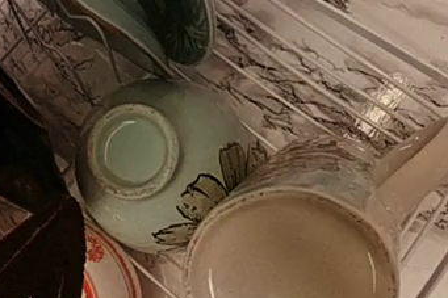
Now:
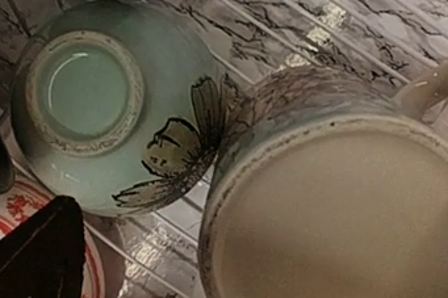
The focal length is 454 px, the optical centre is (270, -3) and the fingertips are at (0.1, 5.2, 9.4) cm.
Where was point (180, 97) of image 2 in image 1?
[210, 158]
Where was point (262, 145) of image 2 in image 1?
[239, 196]
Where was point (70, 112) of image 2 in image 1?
[121, 165]
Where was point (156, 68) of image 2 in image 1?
[191, 135]
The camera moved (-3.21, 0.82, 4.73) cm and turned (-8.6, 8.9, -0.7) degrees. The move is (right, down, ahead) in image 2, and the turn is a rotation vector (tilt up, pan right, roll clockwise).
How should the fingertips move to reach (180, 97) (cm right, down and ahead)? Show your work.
Same point in image 1: (210, 158)
Lens distortion: small
Corrected for the turn = (210, 158) rotated by (8.6, -8.9, 0.7) degrees = (138, 87)
Shift in x = 138 − 180 = -42 px
Pixels from centre = 138 − 270 = -132 px
Depth = (focal length × move right − pixels from centre × move ahead) / shift = (454 × (-3.21) − (-132) × 4.73) / (-42) = (-1457.34 − (-624.36)) / (-42) = -832.98 / (-42) = 19.8 cm
Right of the camera ≈ -4.1 cm
Down from the camera ≈ 4.6 cm
Offset = (right, down, depth) − fingertips = (-4.1, 4.6, 19.8) − (0.1, 5.2, 9.4) = (-4.2, -0.6, 10.4) cm
Would the fingertips close on that exact spot? no
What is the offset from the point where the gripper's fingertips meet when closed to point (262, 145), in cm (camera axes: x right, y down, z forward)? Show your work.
Same point in image 1: (239, 196)
Lens distortion: large, but it mostly cancels out here
Corrected for the turn = (239, 196) rotated by (8.6, -8.9, 0.7) degrees = (168, 122)
Shift in x = 168 − 262 = -94 px
Pixels from centre = 168 − 270 = -102 px
Depth = (focal length × move right − pixels from centre × move ahead) / shift = (454 × (-3.21) − (-102) × 4.73) / (-94) = (-1457.34 − (-482.46)) / (-94) = -974.88 / (-94) = 10.4 cm
Right of the camera = (x − centre x) × depth / focal length = (262 − 270) × 10.4 / 454 = -0.2 cm
Down from the camera = (y − centre y) × depth / focal length = (145 − (-3)) × 10.4 / 454 = 3.4 cm
Offset = (right, down, depth) − fingertips = (-0.2, 3.4, 10.4) − (0.1, 5.2, 9.4) = (-0.3, -1.8, 1.0) cm
Would the fingertips close on that exact spot? no
